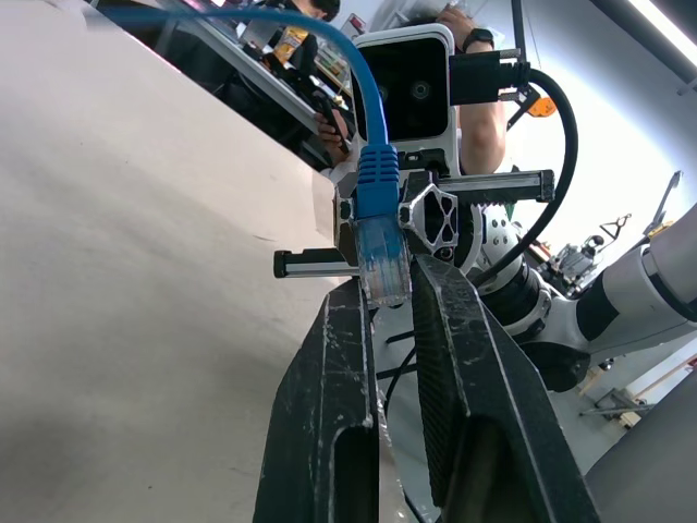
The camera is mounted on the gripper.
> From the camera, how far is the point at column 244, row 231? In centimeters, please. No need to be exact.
34
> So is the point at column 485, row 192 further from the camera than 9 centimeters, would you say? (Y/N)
Y
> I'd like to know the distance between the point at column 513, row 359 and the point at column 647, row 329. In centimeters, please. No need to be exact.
29
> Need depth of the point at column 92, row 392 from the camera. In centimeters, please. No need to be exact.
16
